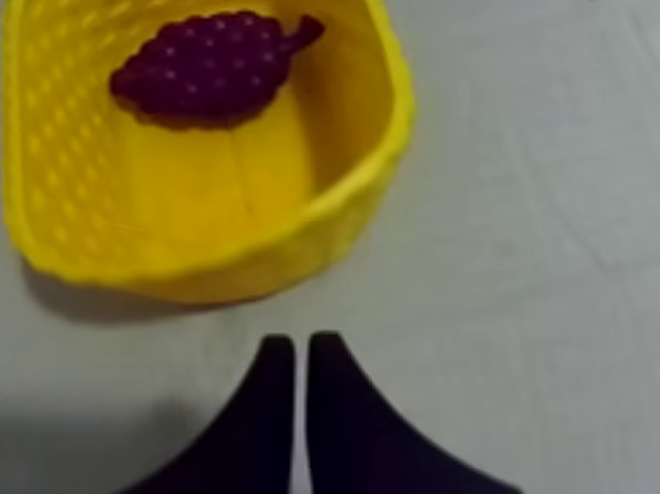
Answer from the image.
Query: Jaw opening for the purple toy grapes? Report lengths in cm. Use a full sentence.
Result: The true width of the purple toy grapes is 6.5 cm.
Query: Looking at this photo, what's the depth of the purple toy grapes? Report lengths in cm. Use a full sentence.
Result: By my estimate, the purple toy grapes are 37.8 cm from the camera.
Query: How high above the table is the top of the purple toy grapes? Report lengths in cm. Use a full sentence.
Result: Measured up from the table, the highest point of the purple toy grapes is at 5.3 cm.
